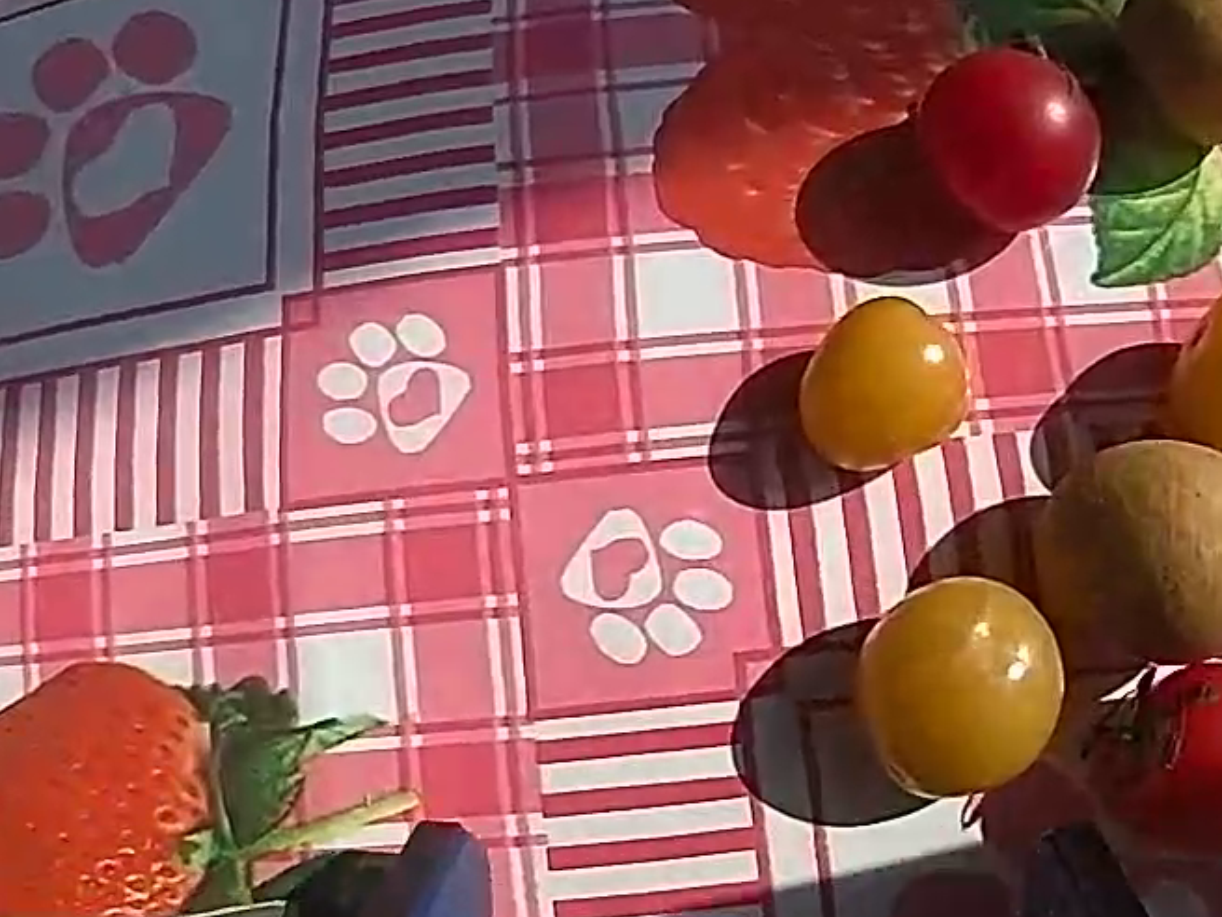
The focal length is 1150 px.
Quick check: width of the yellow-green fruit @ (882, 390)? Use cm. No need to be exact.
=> I'd put it at 2 cm.
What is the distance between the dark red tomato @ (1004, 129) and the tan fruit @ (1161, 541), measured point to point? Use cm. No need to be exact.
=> Looks like 5 cm.
